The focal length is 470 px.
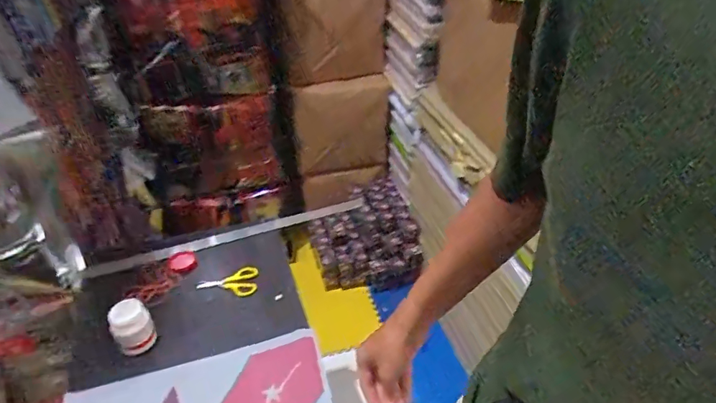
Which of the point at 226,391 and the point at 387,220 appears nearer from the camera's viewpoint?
the point at 226,391

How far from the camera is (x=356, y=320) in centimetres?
177.6

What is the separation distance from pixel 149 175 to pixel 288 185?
523 millimetres

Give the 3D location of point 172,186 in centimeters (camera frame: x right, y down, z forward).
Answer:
(-63.8, -5.3, 159.8)

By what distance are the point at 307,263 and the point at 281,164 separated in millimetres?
396

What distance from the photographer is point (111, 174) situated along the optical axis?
4.463 feet

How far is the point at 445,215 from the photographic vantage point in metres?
1.770

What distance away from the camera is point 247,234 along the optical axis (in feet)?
3.428

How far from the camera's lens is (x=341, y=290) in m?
1.788

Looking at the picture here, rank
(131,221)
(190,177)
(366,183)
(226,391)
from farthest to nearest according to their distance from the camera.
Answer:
(366,183), (190,177), (131,221), (226,391)

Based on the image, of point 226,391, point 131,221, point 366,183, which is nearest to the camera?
point 226,391

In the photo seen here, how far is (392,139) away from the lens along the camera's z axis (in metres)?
1.852

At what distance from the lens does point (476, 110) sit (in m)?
1.360

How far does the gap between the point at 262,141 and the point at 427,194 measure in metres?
0.636

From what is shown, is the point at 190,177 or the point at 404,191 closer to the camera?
the point at 190,177

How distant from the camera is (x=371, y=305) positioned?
1.799 meters

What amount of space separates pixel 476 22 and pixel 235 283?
92.9 centimetres

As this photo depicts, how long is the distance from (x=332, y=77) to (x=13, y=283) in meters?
1.118

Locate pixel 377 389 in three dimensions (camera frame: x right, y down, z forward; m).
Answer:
(0.025, 0.251, 0.620)

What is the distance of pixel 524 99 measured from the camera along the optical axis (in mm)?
310

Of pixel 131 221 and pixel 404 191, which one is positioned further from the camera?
pixel 404 191

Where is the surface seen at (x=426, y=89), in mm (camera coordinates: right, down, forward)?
(239, -389, 1620)

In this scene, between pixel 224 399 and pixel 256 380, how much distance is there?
0.055 m
